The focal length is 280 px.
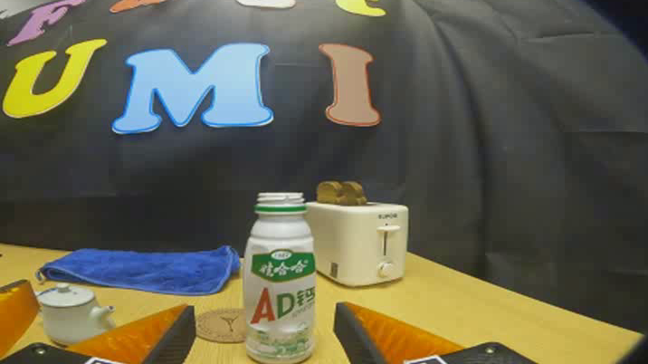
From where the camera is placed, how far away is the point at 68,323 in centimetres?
12.7

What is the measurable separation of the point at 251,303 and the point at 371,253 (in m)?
0.258

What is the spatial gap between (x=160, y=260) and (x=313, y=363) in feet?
1.206

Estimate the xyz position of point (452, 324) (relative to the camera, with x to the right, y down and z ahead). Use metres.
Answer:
(0.186, 0.189, 0.271)

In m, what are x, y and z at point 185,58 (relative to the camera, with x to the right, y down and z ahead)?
(-0.310, -0.372, 0.555)

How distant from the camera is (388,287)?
414 mm

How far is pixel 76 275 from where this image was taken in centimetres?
28.2

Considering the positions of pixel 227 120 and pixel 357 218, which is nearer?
pixel 357 218

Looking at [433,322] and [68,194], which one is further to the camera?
[68,194]

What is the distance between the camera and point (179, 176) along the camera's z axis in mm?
538

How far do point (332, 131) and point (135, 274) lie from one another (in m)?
0.544

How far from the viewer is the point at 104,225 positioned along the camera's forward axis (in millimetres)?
478

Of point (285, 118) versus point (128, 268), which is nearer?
point (128, 268)

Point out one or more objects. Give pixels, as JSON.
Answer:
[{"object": "water bottle", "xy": [281, 293]}, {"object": "coaster", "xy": [221, 324]}]

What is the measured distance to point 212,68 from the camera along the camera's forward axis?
57.1cm

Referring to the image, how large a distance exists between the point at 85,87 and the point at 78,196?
35.1 cm

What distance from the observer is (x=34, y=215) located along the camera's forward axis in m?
0.414

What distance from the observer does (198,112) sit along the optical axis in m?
0.558
